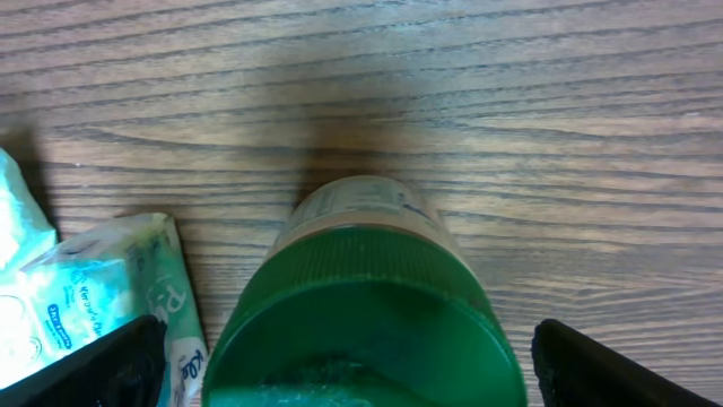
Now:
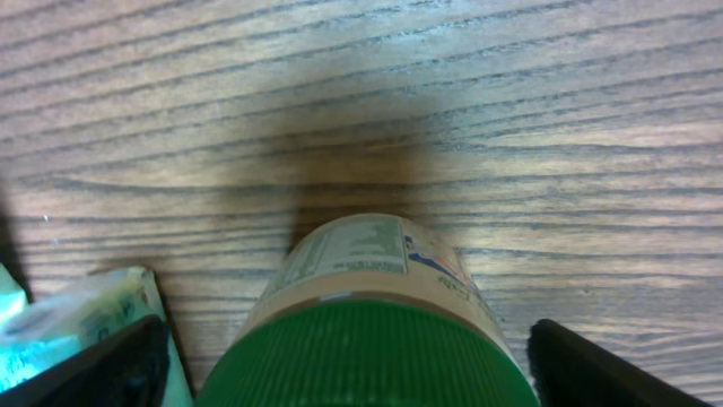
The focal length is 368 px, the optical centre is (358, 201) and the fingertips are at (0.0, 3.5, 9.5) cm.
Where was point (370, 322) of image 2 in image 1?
[378, 239]
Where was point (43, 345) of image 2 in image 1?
[100, 263]
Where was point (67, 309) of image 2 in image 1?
[110, 239]
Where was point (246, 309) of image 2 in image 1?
[255, 254]
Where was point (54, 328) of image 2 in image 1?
[105, 252]
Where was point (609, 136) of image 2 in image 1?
[569, 124]
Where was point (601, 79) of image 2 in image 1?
[566, 76]
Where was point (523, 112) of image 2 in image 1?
[501, 99]
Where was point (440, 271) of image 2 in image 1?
[425, 218]
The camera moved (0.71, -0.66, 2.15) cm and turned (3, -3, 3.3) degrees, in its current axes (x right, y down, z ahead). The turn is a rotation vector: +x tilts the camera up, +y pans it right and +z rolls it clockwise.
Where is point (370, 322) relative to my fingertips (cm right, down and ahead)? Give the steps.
Same point in image 1: (378, 239)
Lens distortion: small
With the camera's turn undone = (378, 239) rotated by (-3, 3, -3.3) degrees = (400, 257)
Parallax in y = 257 − 322 = -65 px
Pixels from centre = 257 − 201 = 56 px
Depth = (focal length × move down − pixels from centre × move ahead) / parallax = (368 × (-0.66) − 56 × 2.15) / (-65) = (-242.88 − 120.4) / (-65) = -363.28 / (-65) = 5.6 cm
Right of the camera = (x − centre x) × depth / focal length = (370 − 358) × 5.6 / 368 = 0.2 cm
Down from the camera = (y − centre y) × depth / focal length = (322 − 201) × 5.6 / 368 = 1.8 cm
From the fingertips = (right, down, depth) − fingertips = (0.2, 1.8, 5.6) − (0.0, 3.5, 9.5) = (0.2, -1.7, -3.9) cm
Between the fingers? no
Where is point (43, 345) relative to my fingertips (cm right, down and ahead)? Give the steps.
Same point in image 1: (100, 263)
Lens distortion: small
With the camera's turn undone = (100, 263) rotated by (-3, 3, -3.3) degrees = (129, 294)
Parallax in x = 129 − 43 = 86 px
Pixels from centre = 129 − 358 = -229 px
Depth = (focal length × move right − pixels from centre × move ahead) / parallax = (368 × 0.71 − (-229) × 2.15) / 86 = (261.28 − (-492.35)) / 86 = 753.63 / 86 = 8.8 cm
Right of the camera = (x − centre x) × depth / focal length = (43 − 358) × 8.8 / 368 = -7.5 cm
Down from the camera = (y − centre y) × depth / focal length = (345 − 201) × 8.8 / 368 = 3.4 cm
From the fingertips = (right, down, depth) − fingertips = (-7.5, 3.4, 8.8) − (0.0, 3.5, 9.5) = (-7.5, -0.1, -0.7) cm
Between the fingers? no
